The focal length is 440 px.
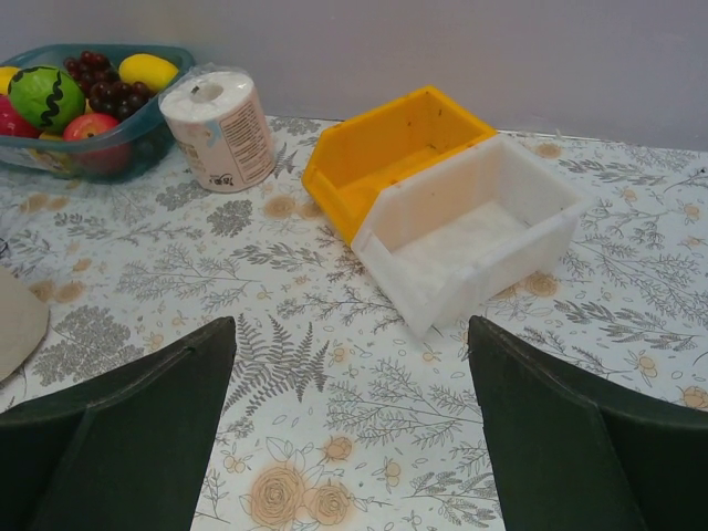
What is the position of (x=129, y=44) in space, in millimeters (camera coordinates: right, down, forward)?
(-352, -354, 674)

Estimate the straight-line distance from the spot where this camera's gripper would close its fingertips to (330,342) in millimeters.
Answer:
253

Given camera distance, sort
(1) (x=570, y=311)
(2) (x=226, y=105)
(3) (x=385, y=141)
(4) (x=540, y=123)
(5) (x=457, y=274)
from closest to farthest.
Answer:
(5) (x=457, y=274)
(1) (x=570, y=311)
(2) (x=226, y=105)
(3) (x=385, y=141)
(4) (x=540, y=123)

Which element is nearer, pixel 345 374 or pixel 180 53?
pixel 345 374

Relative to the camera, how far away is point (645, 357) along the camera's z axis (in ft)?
1.146

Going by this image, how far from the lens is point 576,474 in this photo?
0.076 meters

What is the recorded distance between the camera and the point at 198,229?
0.514 meters

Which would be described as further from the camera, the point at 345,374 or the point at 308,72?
the point at 308,72

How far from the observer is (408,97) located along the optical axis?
1.591ft

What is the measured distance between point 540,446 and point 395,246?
358mm

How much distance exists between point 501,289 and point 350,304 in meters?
0.141

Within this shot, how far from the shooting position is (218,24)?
599 mm

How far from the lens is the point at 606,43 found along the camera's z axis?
0.463m

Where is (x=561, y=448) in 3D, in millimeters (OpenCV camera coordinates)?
(39, 34, 81)

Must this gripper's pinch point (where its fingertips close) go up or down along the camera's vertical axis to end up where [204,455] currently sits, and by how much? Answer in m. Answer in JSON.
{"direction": "down", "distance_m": 0.032}

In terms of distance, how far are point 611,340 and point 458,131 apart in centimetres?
25.9

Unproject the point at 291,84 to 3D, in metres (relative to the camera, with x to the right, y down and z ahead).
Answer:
(-0.092, -0.272, 0.633)

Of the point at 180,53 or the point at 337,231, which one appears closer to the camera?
the point at 337,231

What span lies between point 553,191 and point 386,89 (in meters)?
0.301

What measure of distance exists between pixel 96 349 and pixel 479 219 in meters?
0.410

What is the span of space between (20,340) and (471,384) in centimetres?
41.8

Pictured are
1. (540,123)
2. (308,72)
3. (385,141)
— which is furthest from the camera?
(308,72)

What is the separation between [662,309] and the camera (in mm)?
374

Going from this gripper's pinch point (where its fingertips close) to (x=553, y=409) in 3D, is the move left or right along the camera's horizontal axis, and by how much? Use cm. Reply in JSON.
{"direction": "right", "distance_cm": 4.1}

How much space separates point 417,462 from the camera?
32.3 centimetres

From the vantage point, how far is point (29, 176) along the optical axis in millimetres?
635

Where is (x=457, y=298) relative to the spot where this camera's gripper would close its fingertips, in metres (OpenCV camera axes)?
(0.083, 0.003, 0.196)
